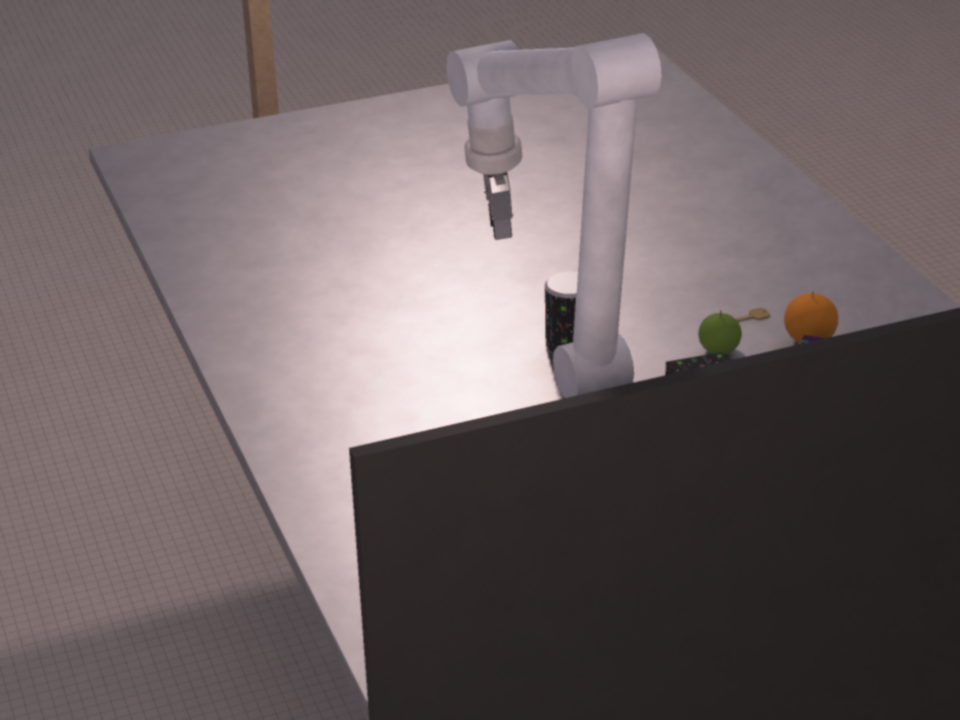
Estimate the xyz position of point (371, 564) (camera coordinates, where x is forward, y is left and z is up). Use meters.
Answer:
(2.219, 0.117, -0.221)

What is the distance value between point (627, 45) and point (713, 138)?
1.28 metres

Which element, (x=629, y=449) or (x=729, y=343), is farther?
(x=729, y=343)

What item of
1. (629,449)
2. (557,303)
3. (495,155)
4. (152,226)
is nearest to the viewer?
(629,449)

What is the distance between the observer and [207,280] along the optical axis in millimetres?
3280

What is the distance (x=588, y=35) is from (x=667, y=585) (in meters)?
4.10

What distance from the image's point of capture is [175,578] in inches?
158.39

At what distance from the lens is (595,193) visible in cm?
252.1

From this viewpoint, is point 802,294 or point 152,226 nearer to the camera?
point 802,294

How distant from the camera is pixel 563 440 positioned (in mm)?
2230

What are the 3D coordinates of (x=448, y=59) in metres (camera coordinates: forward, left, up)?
(2.773, 0.043, 0.406)

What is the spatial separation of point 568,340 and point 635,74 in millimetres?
689

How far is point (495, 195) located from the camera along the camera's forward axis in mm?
2842

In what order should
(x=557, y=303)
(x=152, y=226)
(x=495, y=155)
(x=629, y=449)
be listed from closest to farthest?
(x=629, y=449) → (x=495, y=155) → (x=557, y=303) → (x=152, y=226)

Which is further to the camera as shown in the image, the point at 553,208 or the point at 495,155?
the point at 553,208

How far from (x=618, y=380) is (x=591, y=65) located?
48.1cm

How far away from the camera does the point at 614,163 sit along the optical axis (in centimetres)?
249.0

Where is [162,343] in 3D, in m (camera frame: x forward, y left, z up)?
(4.793, 0.742, 0.039)

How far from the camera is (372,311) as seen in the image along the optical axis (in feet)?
10.44

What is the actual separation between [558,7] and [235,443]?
3.87 metres

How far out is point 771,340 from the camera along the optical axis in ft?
10.08

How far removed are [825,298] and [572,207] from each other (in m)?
0.58

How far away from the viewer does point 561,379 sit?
8.951 ft
